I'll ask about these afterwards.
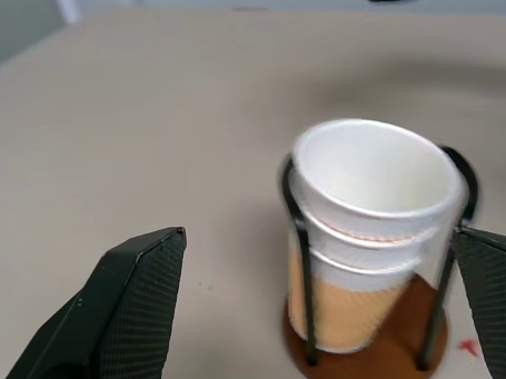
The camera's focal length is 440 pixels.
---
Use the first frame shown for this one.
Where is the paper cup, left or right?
Right
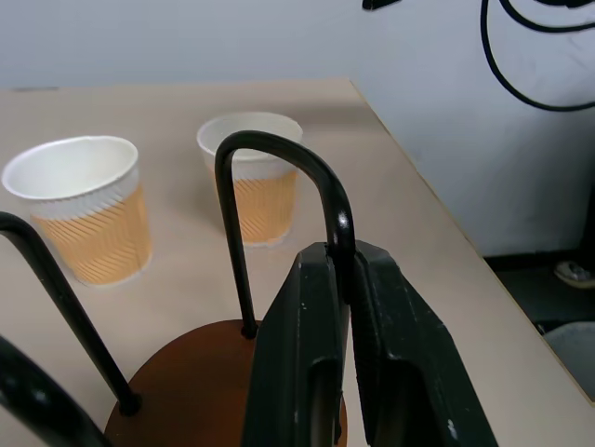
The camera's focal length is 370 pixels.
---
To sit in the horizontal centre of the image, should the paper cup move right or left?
Right
